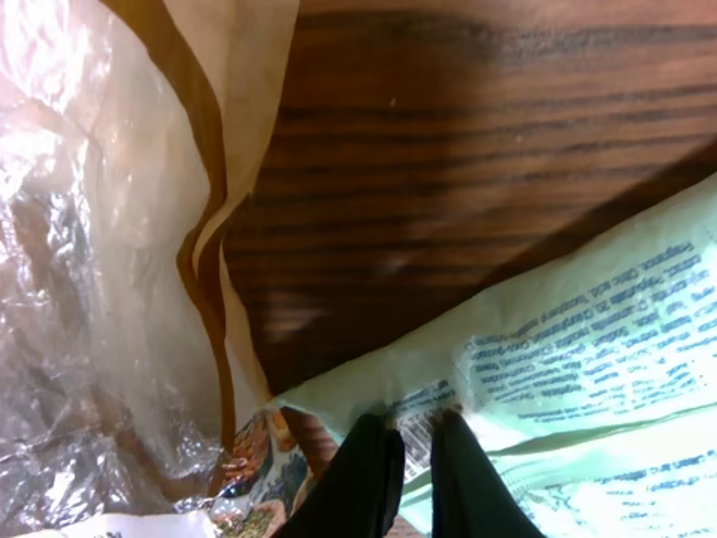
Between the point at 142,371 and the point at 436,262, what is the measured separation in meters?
0.06

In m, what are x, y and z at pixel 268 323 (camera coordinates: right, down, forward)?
(-0.020, 0.012, 0.111)

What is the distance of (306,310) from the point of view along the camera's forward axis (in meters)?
0.11

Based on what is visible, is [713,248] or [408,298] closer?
[713,248]

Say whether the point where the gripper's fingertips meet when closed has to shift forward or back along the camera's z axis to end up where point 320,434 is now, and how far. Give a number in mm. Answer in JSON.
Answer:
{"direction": "forward", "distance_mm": 18}

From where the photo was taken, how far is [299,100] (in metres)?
0.09

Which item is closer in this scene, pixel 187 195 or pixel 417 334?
pixel 187 195

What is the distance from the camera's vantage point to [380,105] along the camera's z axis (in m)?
0.09

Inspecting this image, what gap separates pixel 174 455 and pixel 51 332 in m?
0.03

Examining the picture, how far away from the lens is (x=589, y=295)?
0.262 feet

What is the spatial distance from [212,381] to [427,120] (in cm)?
5.9

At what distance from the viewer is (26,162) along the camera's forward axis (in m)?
0.07

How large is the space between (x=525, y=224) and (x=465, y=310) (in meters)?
0.02

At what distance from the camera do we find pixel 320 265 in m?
0.10

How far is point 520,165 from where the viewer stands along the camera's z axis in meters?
0.09

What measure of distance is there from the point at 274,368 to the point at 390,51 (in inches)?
2.89

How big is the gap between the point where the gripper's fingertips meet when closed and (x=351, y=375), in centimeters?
1.6

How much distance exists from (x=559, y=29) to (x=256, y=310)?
8.1 cm

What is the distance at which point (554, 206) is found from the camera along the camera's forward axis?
92 mm

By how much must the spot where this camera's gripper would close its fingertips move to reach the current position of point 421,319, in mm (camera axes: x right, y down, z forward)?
(7, -23, 11)

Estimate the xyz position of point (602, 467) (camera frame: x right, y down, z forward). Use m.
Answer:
(0.048, 0.039, 0.091)

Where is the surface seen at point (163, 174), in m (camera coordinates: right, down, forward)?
(-0.026, -0.013, 0.068)

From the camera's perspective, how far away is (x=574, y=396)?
0.281 feet

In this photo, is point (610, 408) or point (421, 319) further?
point (421, 319)

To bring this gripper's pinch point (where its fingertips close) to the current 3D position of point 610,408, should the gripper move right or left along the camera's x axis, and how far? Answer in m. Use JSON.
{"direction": "right", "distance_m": 0.039}
